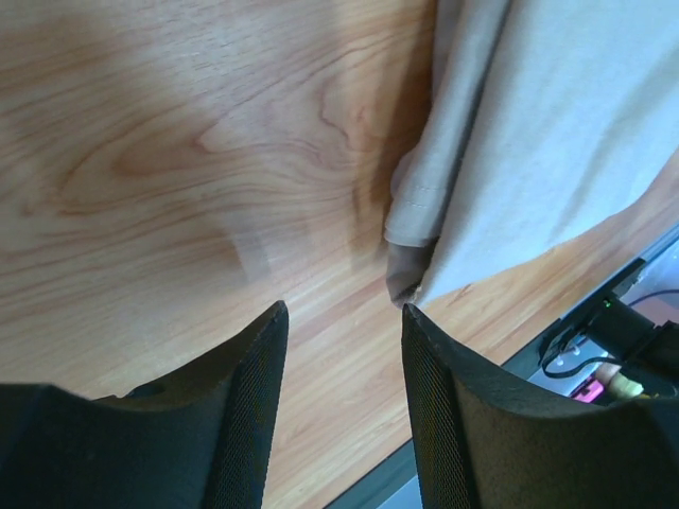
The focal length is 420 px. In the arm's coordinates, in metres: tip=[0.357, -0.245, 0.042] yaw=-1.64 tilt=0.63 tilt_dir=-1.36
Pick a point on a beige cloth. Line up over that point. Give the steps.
Beige cloth: pixel (553, 127)
Spot straight below the gripper: (299, 267)
Offset right in the picture ≈ 0.094 m
Offset up in the picture ≈ 0.050 m
Picture right, in the arm's axes = (cos(yaw), sin(yaw)) = (cos(-1.64), sin(-1.64)) = (-0.069, -0.998)
Picture up, in the arm's axes = (-sin(yaw), cos(yaw)) = (0.998, -0.069)
Move = offset right × picture right + offset up × picture up = 0.094 × (-0.069, -0.998) + 0.050 × (0.998, -0.069) = (0.043, -0.097) m
Target = tip + move = (0.357, -0.245) + (0.043, -0.097) = (0.400, -0.342) m
Length of the move = √(0.043² + (-0.097)²) = 0.106 m
Already lined up (within 0.02 m)? 0.106 ≥ 0.02, so no
